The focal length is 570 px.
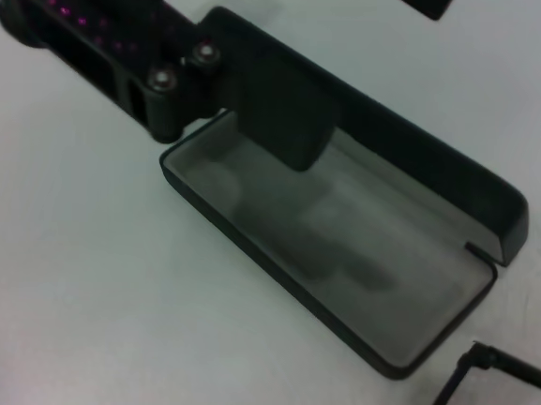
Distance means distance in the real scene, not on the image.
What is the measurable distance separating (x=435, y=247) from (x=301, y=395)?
91 millimetres

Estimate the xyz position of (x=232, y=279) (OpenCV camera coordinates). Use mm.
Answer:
(-17, 36, 260)

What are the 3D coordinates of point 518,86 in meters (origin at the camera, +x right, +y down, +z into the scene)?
(0.139, -0.065, 0.322)

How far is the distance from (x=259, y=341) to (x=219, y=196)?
7.9 cm

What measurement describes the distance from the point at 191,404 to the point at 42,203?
12.9cm

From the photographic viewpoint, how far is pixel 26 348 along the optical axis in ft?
0.81

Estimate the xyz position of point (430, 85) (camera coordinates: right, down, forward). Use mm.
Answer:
(91, -66, 326)

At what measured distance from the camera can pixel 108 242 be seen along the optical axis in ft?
0.90

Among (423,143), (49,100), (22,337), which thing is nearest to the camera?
(423,143)

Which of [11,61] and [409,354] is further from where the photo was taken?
[11,61]

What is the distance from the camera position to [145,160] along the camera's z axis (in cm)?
30.3

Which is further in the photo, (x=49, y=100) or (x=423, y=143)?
(x=49, y=100)

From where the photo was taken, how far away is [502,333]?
9.41 inches

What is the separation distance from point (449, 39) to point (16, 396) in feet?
0.98

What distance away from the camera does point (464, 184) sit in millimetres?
190

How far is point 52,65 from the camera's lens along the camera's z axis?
34.3cm

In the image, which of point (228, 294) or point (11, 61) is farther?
point (11, 61)

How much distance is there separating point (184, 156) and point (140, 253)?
0.06 metres

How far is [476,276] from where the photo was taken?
25.1 centimetres

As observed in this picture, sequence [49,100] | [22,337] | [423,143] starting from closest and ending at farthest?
[423,143]
[22,337]
[49,100]

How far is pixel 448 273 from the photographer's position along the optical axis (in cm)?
25.3

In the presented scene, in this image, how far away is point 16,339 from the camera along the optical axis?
24.8 centimetres

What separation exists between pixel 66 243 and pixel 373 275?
147 mm
